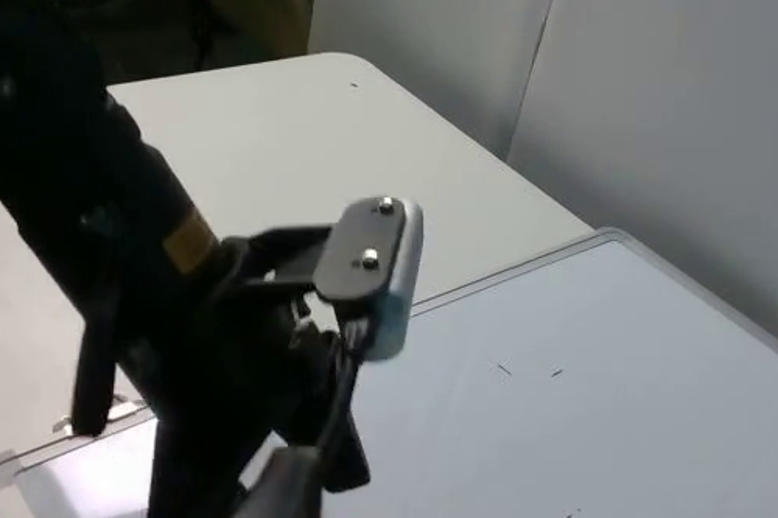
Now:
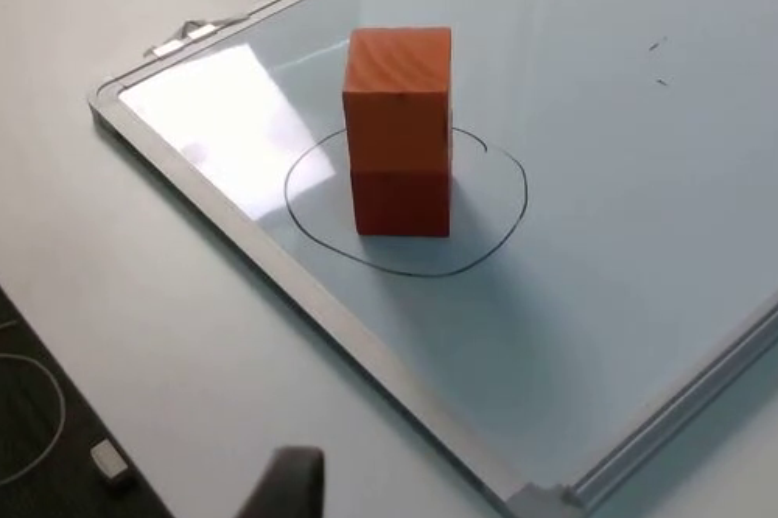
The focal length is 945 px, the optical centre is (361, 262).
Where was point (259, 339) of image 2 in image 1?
out of view
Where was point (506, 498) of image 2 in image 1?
out of view
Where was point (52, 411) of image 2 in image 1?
out of view
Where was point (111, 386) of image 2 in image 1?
out of view
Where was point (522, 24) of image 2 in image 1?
[441, 461]
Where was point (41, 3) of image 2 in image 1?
out of view
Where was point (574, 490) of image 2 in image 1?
out of view
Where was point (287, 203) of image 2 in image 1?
out of view
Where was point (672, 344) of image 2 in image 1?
out of view
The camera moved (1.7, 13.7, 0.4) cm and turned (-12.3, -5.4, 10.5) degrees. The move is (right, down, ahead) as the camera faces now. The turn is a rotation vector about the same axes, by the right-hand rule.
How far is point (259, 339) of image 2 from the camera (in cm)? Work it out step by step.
Same point in image 1: out of view, so can't triangulate
Estimated depth ≈ 47.3 cm
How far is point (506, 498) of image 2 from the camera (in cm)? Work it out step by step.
Same point in image 1: out of view, so can't triangulate
Estimated depth ≈ 41.0 cm
